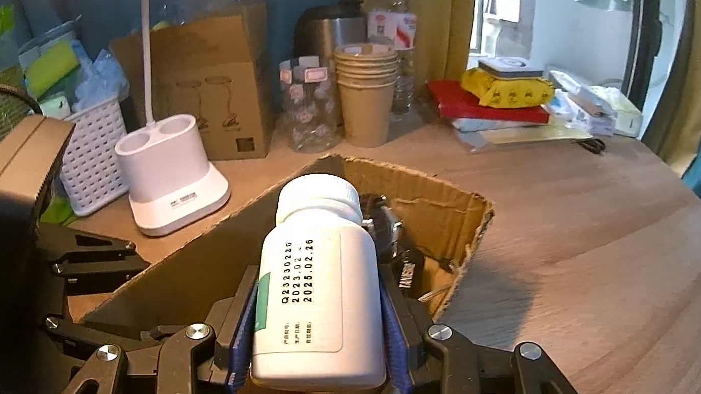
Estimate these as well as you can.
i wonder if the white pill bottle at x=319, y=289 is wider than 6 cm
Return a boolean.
false
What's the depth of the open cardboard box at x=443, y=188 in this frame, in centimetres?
Roughly 19.2 cm.
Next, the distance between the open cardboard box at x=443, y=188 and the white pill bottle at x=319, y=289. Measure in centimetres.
I get 13.6 cm.
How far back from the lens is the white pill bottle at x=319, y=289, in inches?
I'd say 3.4 in.
